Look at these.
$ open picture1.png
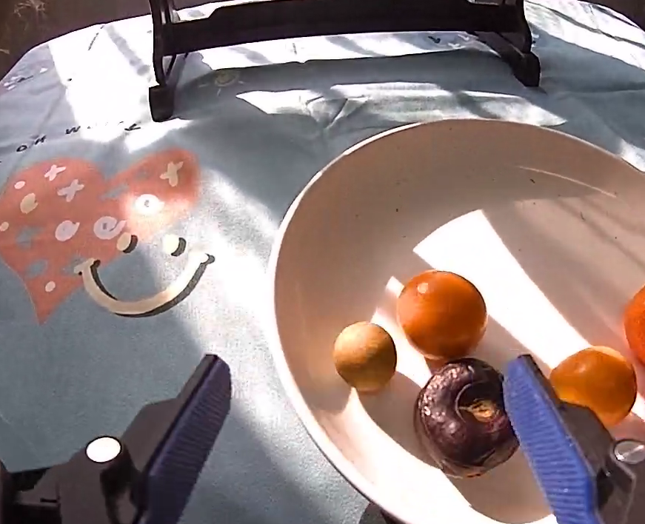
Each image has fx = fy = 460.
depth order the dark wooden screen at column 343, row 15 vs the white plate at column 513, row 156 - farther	the dark wooden screen
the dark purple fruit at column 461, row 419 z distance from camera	15.5 centimeters
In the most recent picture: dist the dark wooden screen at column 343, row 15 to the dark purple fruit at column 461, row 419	37.0 centimeters
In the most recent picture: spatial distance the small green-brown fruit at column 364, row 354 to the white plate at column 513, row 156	18.1 centimeters
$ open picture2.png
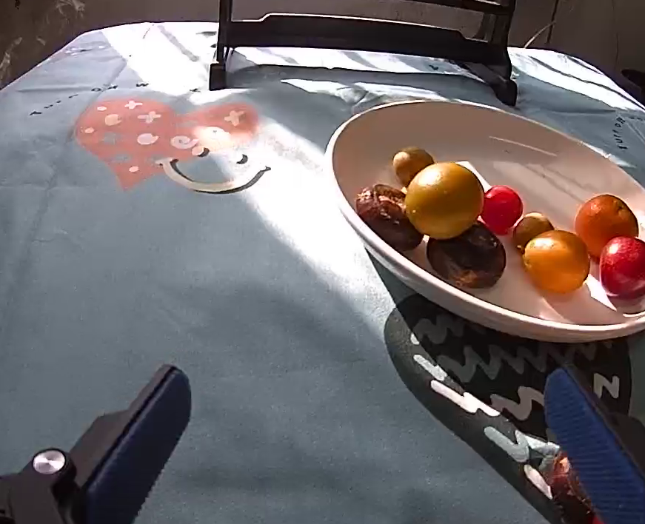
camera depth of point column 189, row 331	21.0 centimeters
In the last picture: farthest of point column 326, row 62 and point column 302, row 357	point column 326, row 62
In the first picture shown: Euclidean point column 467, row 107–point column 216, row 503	32.9 centimeters
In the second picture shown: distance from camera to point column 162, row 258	24.3 centimeters
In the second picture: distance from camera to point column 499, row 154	36.4 centimeters
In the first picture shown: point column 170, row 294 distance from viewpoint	23.2 centimeters
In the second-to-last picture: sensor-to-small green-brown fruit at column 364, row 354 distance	17.0 centimeters
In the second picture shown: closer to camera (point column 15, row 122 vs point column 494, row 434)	point column 494, row 434
